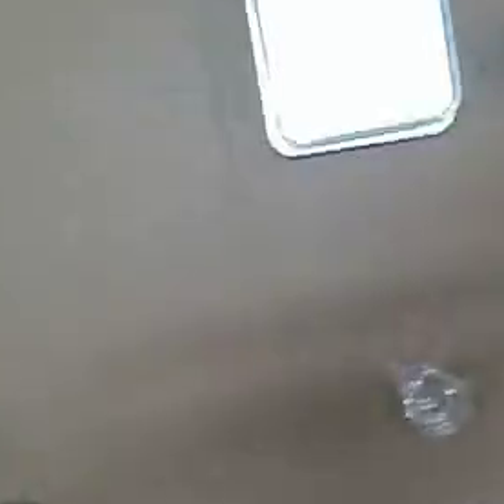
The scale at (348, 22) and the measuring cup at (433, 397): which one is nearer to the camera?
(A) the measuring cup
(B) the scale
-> B
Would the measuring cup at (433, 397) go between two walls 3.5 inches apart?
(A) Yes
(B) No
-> A
